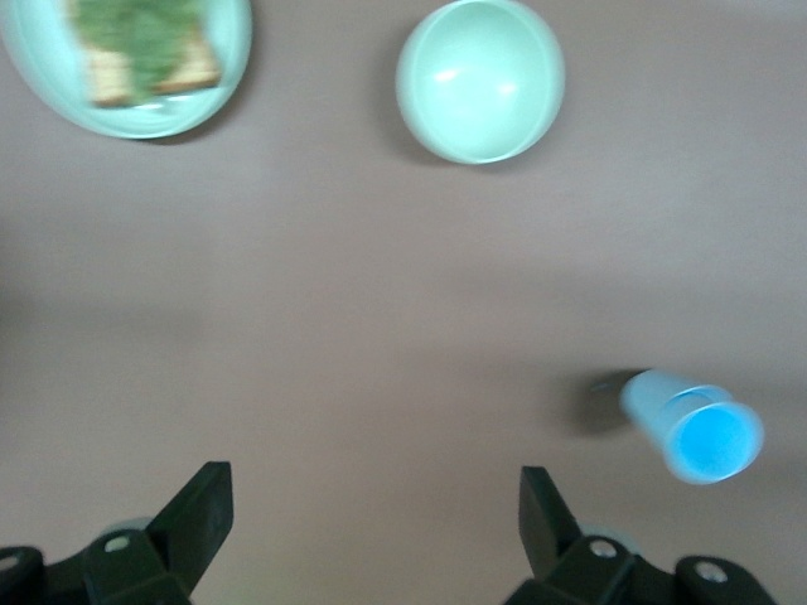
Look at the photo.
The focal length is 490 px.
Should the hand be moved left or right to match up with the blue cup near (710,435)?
Right.
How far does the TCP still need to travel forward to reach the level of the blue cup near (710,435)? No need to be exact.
29 cm.
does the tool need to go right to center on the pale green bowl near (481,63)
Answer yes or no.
Yes.
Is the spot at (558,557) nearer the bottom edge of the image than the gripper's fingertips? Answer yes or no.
Yes.
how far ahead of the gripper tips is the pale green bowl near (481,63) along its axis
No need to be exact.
31 cm.
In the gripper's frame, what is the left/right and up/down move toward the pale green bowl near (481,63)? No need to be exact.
Right by 8 cm and up by 26 cm.
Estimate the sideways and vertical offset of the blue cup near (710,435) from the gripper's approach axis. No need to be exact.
Right by 30 cm and down by 8 cm.
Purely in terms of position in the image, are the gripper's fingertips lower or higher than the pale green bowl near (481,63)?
Lower.
